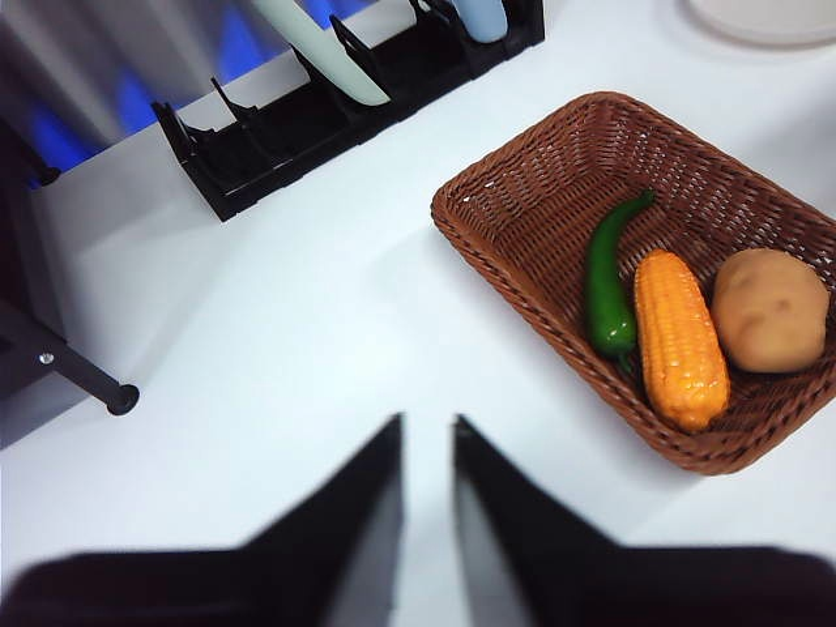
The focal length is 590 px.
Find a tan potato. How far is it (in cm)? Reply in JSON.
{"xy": [768, 308], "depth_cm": 36.1}
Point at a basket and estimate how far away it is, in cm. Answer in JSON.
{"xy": [562, 197], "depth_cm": 51.7}
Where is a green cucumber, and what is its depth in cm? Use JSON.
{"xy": [602, 281], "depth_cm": 42.7}
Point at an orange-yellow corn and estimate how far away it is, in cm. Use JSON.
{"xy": [679, 338], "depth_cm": 37.3}
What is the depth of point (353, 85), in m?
0.557
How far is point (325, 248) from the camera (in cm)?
56.2
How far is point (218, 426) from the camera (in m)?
0.482
